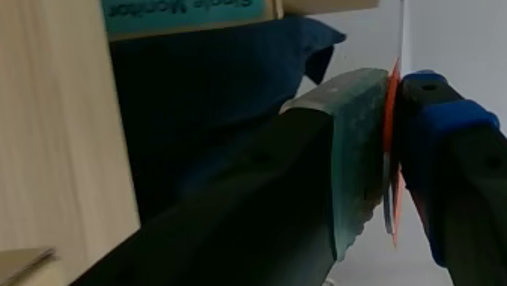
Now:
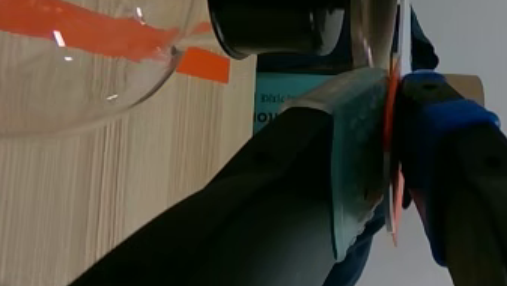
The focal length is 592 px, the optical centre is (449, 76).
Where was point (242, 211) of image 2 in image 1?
on the gripper
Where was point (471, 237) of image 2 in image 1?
on the gripper
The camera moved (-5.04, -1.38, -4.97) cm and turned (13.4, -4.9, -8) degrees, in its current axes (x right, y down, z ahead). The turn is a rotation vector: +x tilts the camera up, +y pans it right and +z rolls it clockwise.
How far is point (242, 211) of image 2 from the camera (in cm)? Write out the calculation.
In image 1: it moves with the camera, so can't triangulate
Depth by eye: about 7.6 cm
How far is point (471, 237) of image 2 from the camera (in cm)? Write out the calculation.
In image 1: it moves with the camera, so can't triangulate
Depth by eye: about 8.5 cm
